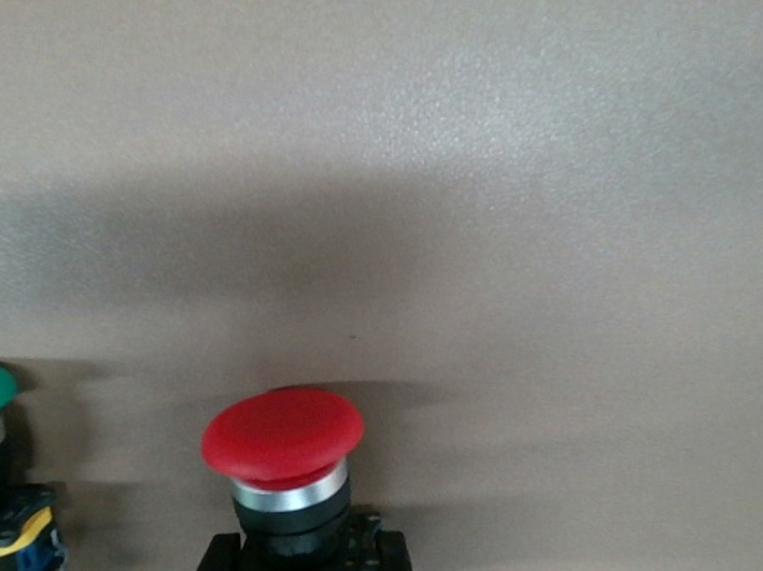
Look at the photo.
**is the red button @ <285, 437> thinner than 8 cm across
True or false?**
true

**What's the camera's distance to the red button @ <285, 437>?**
approx. 13.7 cm

